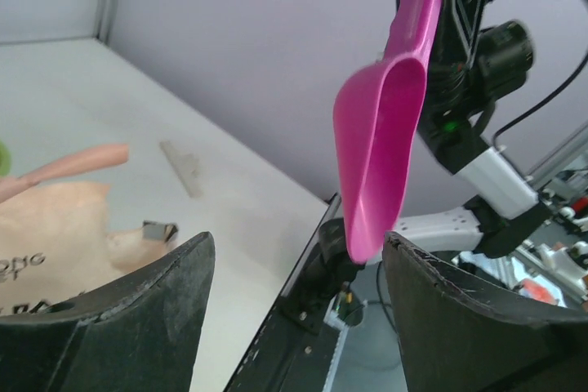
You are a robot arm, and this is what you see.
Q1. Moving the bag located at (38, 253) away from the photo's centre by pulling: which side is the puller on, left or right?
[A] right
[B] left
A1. B

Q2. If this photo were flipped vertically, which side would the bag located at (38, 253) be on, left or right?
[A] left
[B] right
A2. A

